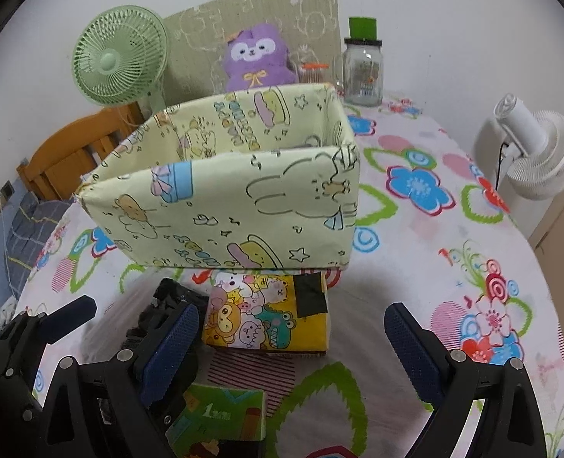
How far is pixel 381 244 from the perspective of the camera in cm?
18.1

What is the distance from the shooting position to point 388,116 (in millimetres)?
359

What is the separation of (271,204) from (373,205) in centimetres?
12.7

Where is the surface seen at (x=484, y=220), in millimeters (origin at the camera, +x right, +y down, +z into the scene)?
(208, -11, 179)

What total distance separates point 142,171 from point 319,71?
421 millimetres

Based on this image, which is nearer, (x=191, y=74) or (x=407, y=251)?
(x=407, y=251)

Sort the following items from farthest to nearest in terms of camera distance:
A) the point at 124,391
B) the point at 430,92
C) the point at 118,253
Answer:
the point at 430,92
the point at 118,253
the point at 124,391

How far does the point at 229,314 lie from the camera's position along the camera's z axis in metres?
0.133

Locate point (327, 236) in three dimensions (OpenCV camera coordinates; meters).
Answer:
(0.027, 0.005, 0.140)

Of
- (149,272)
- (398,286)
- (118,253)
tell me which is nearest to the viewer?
(398,286)

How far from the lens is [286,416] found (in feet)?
0.351

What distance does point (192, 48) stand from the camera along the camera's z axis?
42.8 centimetres

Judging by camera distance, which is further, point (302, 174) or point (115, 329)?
point (115, 329)

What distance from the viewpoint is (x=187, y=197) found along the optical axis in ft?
0.395

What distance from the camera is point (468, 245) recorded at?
165 millimetres

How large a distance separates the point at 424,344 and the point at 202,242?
139 mm

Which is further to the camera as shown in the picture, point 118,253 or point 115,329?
point 118,253

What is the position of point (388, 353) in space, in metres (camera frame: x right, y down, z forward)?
(0.066, 0.078, 0.124)

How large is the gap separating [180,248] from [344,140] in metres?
0.129

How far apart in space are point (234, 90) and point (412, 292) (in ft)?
1.467

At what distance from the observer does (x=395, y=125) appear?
1.081 feet

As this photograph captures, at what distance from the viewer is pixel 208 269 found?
18.9cm

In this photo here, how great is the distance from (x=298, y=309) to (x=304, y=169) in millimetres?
78
